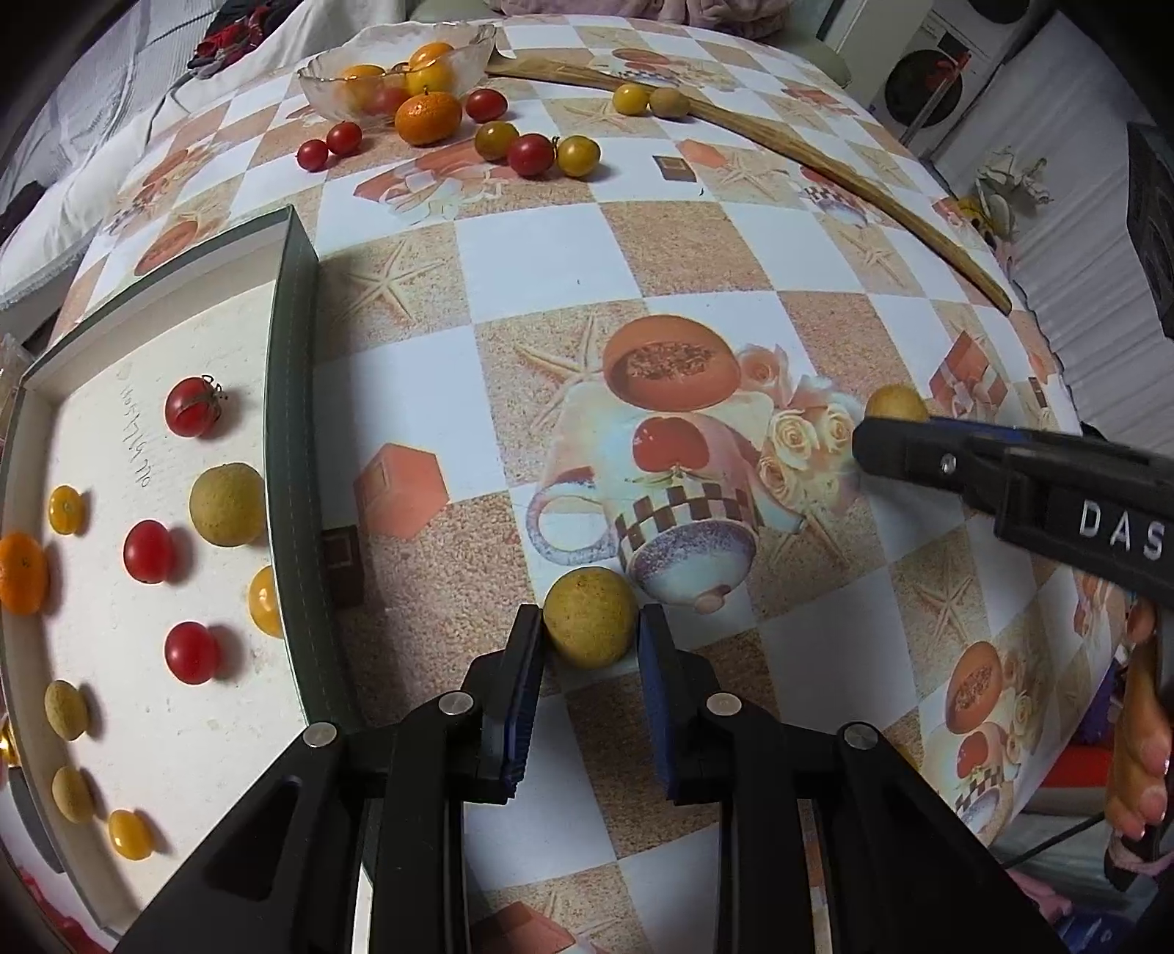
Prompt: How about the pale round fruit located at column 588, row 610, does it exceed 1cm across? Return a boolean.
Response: True

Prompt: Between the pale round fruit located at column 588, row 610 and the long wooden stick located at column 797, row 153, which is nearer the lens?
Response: pale round fruit

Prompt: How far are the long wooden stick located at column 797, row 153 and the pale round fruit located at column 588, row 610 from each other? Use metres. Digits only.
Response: 0.313

